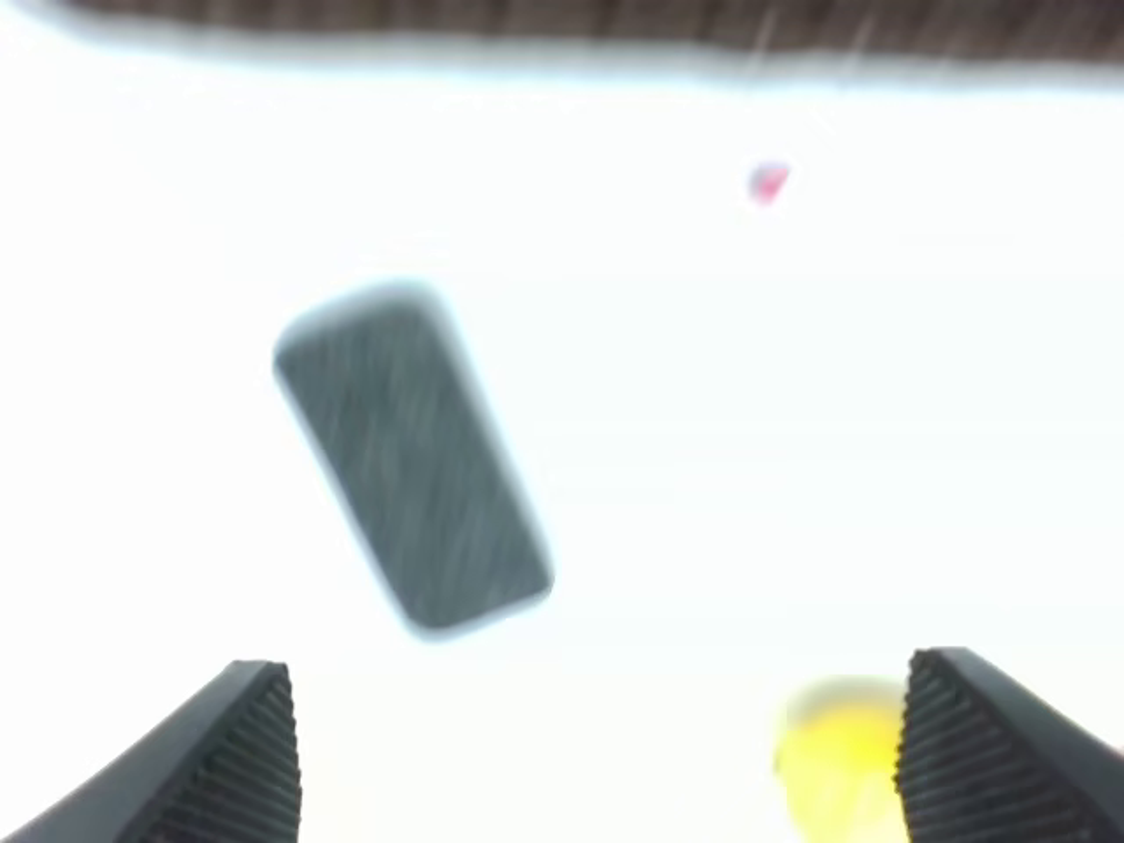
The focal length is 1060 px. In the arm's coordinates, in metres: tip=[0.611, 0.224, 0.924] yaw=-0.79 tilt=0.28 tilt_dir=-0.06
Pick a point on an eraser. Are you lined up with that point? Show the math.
Eraser: at (413, 457)
Spot straight below the gripper: (444, 391)
Error right in the image ≈ -0.009 m
Error up in the image ≈ -0.019 m
Image right, in the arm's axes = (cos(yaw), sin(yaw)) = (cos(-0.79), sin(-0.79)) = (0.704, -0.710)
Image up, in the arm's axes = (-sin(yaw), cos(yaw)) = (0.710, 0.704)
Move = error right · image right + error up · image up = -0.009 · (0.704, -0.710) + (-0.019) · (0.710, 0.704) = (-0.020, -0.007) m
New position = tip + move = (0.611, 0.224) + (-0.020, -0.007) = (0.591, 0.217) m
Length of the move = √((-0.020)² + (-0.007)²) = 0.021 m
Lined up (within 0.02 m)? 0.021 ≥ 0.02, so no
